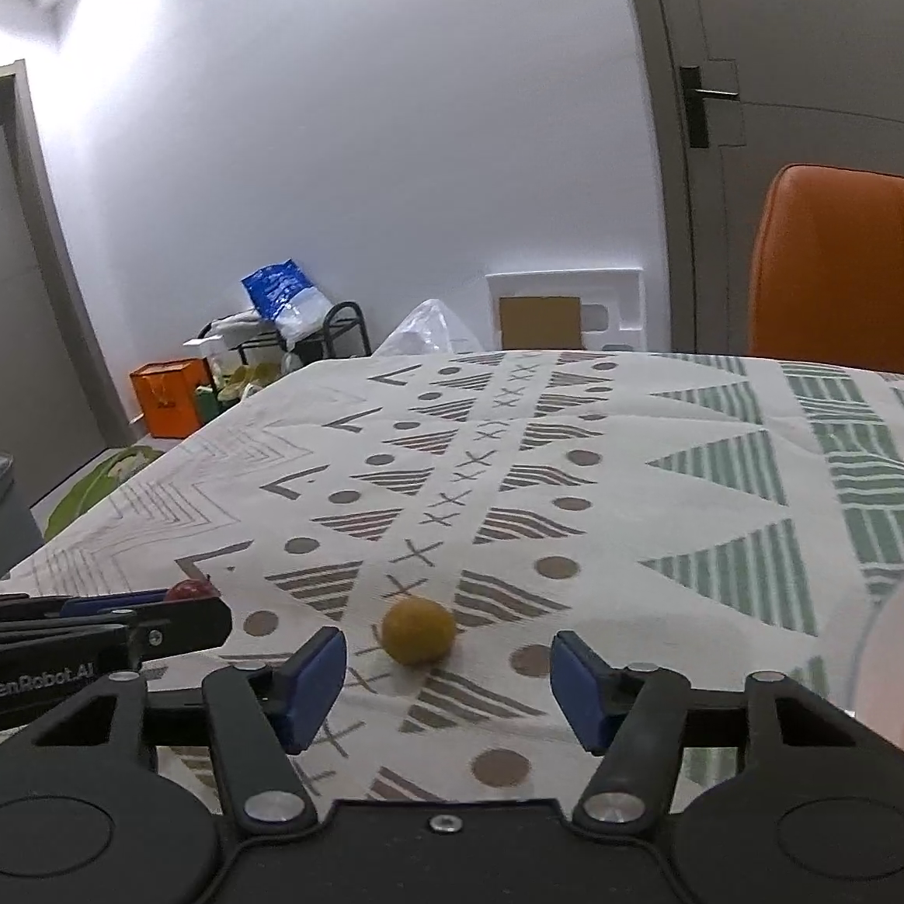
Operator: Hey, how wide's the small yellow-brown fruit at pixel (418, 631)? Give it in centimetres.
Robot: 2.8 cm.
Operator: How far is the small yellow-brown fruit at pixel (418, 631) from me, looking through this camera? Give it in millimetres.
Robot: 211 mm.
